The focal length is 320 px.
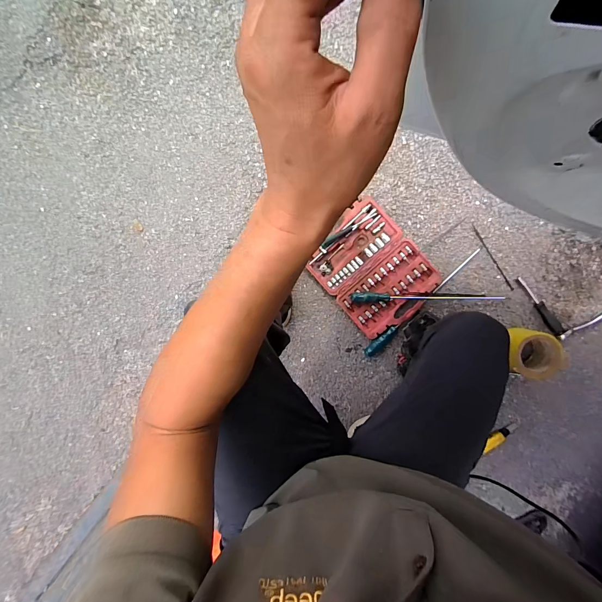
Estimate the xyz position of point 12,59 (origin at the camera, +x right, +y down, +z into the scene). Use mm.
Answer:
(-849, -711, 940)

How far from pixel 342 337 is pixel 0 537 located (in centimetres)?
126.9

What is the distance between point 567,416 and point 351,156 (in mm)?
1060

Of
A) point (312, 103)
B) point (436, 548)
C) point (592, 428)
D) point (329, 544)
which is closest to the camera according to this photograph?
point (312, 103)

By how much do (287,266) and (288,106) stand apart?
9.4cm

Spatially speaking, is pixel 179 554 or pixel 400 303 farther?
pixel 400 303

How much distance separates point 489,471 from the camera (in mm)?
878

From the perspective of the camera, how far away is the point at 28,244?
99.7 centimetres

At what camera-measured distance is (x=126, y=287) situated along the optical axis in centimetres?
96.5

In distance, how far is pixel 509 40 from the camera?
0.174m

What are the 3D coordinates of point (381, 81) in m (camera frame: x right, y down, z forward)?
(0.034, -0.092, 0.133)

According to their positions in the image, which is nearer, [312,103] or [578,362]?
[312,103]

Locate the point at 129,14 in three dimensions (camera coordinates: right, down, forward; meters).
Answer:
(-0.484, -0.810, 0.901)

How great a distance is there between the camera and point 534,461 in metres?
0.876

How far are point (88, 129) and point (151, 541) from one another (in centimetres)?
111.4

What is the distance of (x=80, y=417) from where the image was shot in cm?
100.0

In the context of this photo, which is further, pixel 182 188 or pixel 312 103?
pixel 182 188

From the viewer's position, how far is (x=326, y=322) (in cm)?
90.0

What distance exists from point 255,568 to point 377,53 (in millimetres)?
316

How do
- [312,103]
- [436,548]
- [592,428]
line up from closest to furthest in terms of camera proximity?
[312,103] < [436,548] < [592,428]

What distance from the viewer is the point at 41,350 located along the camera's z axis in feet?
3.319

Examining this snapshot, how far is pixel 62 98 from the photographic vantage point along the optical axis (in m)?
0.939

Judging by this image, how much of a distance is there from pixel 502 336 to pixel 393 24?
2.163ft
